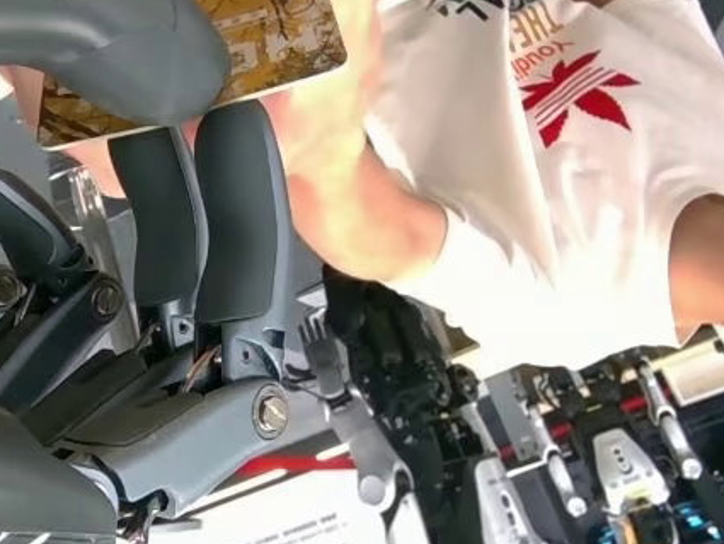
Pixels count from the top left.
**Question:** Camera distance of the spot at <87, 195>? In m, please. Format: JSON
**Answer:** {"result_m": 2.001}

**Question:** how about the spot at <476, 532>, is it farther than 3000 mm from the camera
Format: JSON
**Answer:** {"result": false}

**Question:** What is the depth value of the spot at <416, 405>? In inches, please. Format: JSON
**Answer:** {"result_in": 76.0}

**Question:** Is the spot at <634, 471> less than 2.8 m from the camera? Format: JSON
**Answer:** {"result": false}

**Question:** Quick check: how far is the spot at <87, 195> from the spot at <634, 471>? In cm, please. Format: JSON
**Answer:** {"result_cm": 313.6}

